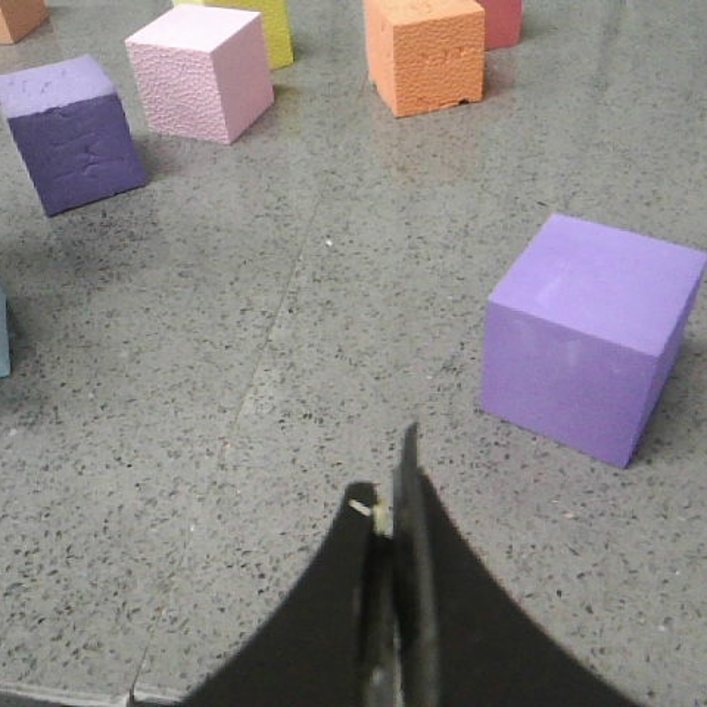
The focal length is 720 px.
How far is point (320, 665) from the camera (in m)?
0.067
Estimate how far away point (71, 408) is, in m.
0.306
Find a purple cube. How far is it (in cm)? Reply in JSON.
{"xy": [589, 310], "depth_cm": 24.4}
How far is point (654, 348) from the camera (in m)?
0.229
